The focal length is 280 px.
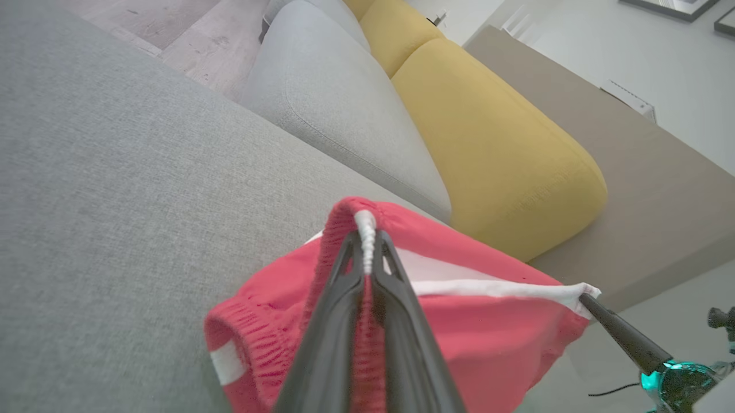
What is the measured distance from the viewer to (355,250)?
9.4cm

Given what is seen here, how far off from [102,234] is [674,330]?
1276 millimetres

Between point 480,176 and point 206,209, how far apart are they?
30.82 inches

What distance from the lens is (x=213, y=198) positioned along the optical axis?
0.696ft

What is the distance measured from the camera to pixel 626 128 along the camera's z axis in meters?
0.848

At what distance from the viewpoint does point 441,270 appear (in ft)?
0.504

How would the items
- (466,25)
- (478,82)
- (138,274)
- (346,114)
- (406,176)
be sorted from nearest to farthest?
(138,274)
(346,114)
(406,176)
(478,82)
(466,25)

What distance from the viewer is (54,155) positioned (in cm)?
15.6

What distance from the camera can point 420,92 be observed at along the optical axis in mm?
1258

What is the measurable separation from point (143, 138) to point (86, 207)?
0.076 meters

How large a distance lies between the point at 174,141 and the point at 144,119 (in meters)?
0.028

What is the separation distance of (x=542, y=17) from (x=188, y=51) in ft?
6.095

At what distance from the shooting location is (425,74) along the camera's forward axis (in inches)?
50.93

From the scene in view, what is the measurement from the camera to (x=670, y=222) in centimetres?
69.5

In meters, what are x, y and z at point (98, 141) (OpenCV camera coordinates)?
(-0.180, -0.052, 0.180)

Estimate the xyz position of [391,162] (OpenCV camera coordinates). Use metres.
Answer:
(0.056, -0.130, 0.641)

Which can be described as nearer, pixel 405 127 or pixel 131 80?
pixel 131 80

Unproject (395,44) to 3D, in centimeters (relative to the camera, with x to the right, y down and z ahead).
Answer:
(16.6, -102.2, 162.3)

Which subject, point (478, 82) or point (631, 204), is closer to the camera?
point (631, 204)

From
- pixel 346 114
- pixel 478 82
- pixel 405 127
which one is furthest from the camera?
pixel 478 82

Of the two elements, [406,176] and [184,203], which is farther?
[406,176]

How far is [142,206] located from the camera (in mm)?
173

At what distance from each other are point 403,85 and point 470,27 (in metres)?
0.732
